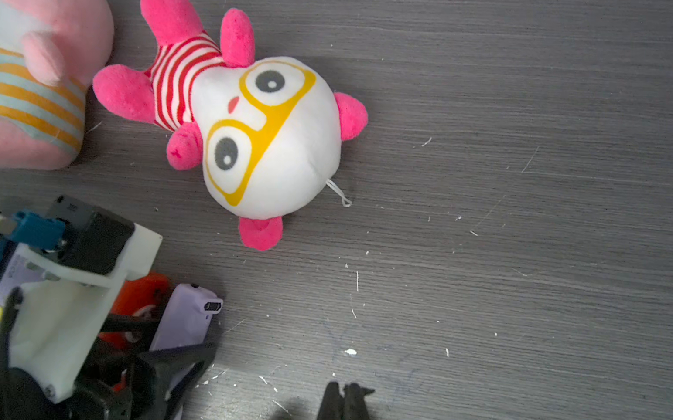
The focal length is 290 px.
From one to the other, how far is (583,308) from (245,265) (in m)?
0.289

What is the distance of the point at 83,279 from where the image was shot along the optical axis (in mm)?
155

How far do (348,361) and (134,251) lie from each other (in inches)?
6.82

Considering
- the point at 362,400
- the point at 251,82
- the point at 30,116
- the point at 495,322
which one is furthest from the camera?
the point at 30,116

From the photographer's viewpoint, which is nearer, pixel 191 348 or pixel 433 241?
pixel 191 348

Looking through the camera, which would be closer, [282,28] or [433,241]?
[433,241]

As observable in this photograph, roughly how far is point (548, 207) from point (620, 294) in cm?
8.4

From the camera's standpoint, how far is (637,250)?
0.743 ft

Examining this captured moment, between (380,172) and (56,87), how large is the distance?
29.2cm

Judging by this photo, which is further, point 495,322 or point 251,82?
point 495,322

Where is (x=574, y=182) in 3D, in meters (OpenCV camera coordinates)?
(0.206, -0.022, 0.245)

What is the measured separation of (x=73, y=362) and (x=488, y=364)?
0.895ft

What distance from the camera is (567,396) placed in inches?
8.37

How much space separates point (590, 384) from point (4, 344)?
372 mm

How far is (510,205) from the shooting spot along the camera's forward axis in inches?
9.78

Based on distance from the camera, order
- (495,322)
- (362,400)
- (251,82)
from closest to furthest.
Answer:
(362,400)
(251,82)
(495,322)

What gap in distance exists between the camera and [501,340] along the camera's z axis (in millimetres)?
227

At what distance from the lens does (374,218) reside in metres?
0.263

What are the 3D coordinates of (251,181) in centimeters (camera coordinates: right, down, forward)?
(-5.8, -1.8, 20.7)

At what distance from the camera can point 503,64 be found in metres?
0.276

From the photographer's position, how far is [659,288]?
8.61 inches

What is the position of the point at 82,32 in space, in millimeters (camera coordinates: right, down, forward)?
(-222, -145, 279)

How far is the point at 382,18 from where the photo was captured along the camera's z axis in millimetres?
305
